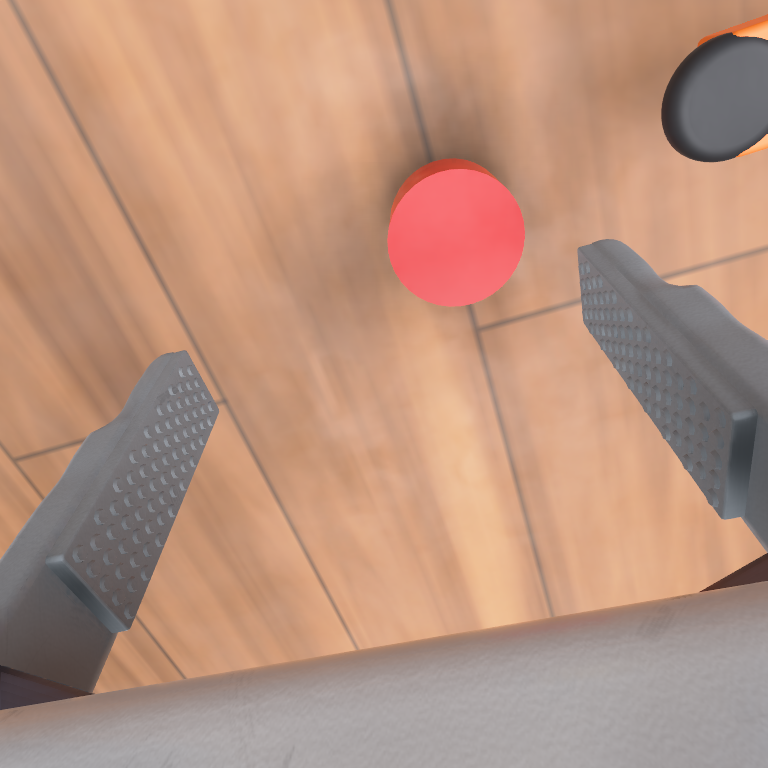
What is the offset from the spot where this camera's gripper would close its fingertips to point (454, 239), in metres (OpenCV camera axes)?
(0.023, -0.034, 0.028)

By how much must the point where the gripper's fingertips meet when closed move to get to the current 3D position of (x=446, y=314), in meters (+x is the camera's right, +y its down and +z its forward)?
(0.027, -0.017, 0.083)

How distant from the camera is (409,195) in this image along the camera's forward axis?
168 mm

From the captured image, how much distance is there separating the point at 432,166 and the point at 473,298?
0.151ft

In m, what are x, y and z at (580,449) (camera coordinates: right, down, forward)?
(0.094, 0.031, 0.258)

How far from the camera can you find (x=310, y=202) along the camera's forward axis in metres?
0.209

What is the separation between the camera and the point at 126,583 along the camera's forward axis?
4.05 inches

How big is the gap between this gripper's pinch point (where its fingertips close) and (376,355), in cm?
9.3

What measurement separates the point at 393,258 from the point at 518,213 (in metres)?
0.042

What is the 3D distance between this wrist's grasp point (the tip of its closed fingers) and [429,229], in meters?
0.048

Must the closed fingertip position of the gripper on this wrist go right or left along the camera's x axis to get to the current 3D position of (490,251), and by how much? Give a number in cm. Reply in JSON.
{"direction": "right", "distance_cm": 3.5}

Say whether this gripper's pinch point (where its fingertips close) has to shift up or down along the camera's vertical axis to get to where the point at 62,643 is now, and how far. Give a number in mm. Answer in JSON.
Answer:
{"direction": "down", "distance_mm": 56}

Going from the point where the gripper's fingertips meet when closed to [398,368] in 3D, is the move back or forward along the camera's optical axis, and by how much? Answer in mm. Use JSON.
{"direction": "forward", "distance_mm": 96}

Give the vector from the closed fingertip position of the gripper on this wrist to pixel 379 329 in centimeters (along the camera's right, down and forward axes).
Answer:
(-0.2, -1.1, 8.7)

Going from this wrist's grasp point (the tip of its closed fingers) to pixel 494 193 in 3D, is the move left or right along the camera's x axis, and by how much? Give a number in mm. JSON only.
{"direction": "right", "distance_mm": 35}

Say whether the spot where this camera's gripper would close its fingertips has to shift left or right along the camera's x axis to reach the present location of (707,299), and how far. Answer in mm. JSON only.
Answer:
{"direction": "right", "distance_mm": 59}

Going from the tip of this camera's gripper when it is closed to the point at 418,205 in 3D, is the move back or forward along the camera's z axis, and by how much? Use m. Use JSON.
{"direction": "forward", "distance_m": 0.024}

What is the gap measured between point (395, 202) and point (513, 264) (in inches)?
1.77

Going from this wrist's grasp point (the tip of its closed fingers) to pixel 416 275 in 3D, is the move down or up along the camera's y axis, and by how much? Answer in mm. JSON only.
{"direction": "up", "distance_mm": 23}

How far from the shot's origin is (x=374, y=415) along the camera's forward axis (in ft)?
0.832
